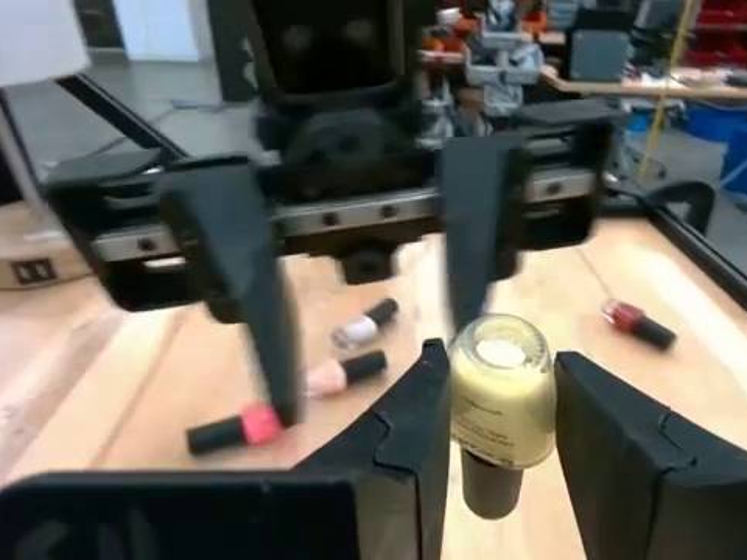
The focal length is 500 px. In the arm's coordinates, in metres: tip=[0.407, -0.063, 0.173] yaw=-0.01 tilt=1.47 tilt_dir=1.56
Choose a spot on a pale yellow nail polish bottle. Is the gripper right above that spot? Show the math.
Pale yellow nail polish bottle: at (495, 374)
Where the gripper would land: (497, 368)
Error right in the picture ≈ -0.003 m
Error up in the picture ≈ -0.014 m
Picture right, in the arm's axes = (cos(yaw), sin(yaw)) = (cos(-0.01), sin(-0.01)) = (1.000, -0.010)
Picture up, in the arm's axes = (-sin(yaw), cos(yaw)) = (0.010, 1.000)
Move = error right * picture right + error up * picture up = -0.003 * (1.000, -0.010) + (-0.014) * (0.010, 1.000) = (-0.003, -0.014) m
Target = tip + move = (0.407, -0.063) + (-0.003, -0.014) = (0.404, -0.077) m
Length of the move = sqrt((-0.003)^2 + (-0.014)^2) = 0.014 m
Lined up (within 0.02 m)? 0.014 < 0.02, so yes
